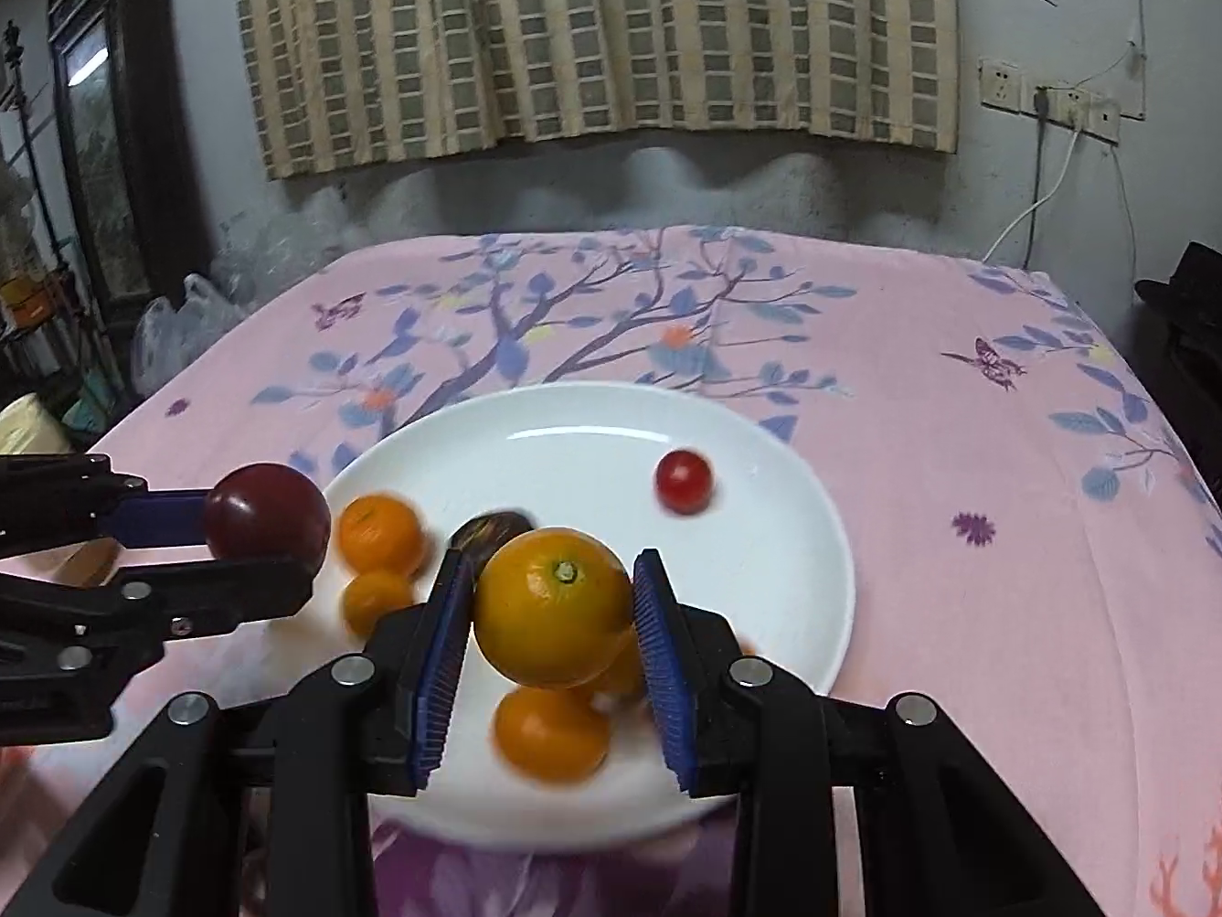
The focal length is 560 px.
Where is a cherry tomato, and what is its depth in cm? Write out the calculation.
Pixel: (684, 483)
Endpoints: (684, 449), (684, 516)
Apparent size = 516 - 449 = 67 px
Actual size ~ 3.3 cm
Depth = focal length * actual size / apparent size = 560 * 3.3 / 67 = 27.6 cm
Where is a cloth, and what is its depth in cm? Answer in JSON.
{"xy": [1008, 533], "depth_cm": 22.2}
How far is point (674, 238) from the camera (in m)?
0.570
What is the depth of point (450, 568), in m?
0.112
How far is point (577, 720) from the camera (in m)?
0.163
